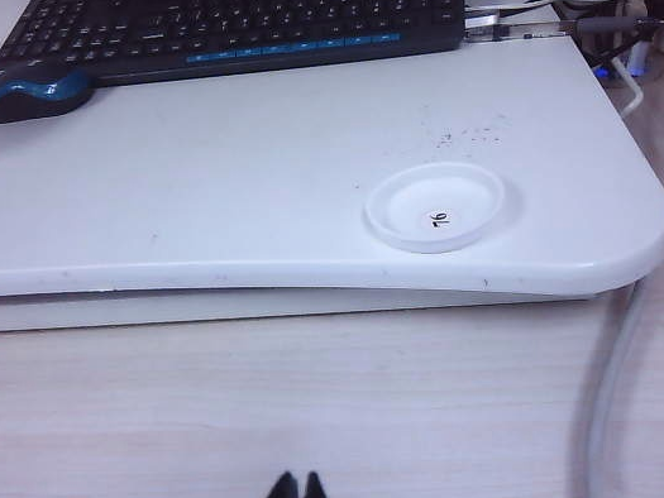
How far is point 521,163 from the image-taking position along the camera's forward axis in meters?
0.30

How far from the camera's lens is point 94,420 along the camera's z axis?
11.69 inches

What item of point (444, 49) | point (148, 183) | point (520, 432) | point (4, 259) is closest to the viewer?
point (520, 432)

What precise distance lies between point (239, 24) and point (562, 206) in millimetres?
341

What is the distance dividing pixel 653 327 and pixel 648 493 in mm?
91

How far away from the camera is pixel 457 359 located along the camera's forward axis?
285mm

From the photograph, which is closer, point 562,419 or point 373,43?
point 562,419

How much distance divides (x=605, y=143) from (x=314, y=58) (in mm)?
249

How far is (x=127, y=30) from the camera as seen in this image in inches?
20.92

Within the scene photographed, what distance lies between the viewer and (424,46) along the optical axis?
448 mm

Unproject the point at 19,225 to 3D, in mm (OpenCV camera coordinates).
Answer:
(-181, -13, 345)

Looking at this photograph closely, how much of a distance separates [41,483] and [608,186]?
304 mm

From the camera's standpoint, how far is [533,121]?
1.111 feet

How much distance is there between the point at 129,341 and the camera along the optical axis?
1.105 ft

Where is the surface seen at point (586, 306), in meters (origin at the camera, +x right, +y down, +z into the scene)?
(0.133, 0.030, 0.297)

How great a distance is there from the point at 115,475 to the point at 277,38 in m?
0.35

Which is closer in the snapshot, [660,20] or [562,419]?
[562,419]

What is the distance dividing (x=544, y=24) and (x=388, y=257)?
287 mm

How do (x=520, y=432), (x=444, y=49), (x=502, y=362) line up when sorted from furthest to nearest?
(x=444, y=49) → (x=502, y=362) → (x=520, y=432)

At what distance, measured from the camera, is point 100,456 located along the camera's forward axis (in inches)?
10.97

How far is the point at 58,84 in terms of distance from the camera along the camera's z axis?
1.548 ft

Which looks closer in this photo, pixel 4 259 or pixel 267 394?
pixel 267 394

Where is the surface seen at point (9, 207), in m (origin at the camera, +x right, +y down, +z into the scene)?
(-0.198, -0.025, 0.365)
